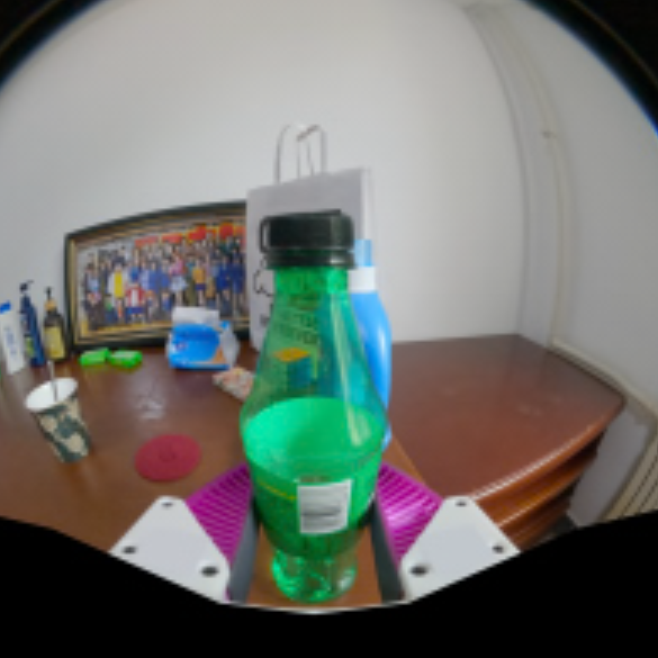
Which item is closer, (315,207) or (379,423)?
(379,423)

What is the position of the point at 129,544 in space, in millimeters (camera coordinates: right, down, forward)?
(-61, 66, 55)

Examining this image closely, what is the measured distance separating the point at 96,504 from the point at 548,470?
69.6 centimetres

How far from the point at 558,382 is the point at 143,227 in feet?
3.978

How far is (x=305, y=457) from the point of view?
0.086 m

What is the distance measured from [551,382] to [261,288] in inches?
31.22

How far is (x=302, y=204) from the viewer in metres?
0.467

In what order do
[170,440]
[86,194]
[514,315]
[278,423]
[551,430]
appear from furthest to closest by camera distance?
[514,315]
[86,194]
[551,430]
[170,440]
[278,423]

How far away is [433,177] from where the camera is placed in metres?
0.808

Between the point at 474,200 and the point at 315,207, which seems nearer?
the point at 315,207

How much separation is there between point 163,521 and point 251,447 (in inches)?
1.76

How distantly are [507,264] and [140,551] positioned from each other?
3.996 feet

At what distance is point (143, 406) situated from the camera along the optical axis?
1.332 feet

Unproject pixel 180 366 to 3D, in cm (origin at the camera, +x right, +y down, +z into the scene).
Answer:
(-29.9, 7.2, 54.0)

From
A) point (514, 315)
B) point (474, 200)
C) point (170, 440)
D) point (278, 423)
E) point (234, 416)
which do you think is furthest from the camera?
point (514, 315)

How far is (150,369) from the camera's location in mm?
546

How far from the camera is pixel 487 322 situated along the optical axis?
100.4cm

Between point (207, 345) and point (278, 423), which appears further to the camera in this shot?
point (207, 345)

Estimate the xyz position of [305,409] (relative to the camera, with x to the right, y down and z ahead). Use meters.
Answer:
(-0.007, 0.025, 0.088)

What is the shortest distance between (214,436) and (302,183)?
41.8 cm

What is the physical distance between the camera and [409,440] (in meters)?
0.457

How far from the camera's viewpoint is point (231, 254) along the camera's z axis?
27.93 inches

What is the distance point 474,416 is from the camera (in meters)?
0.517
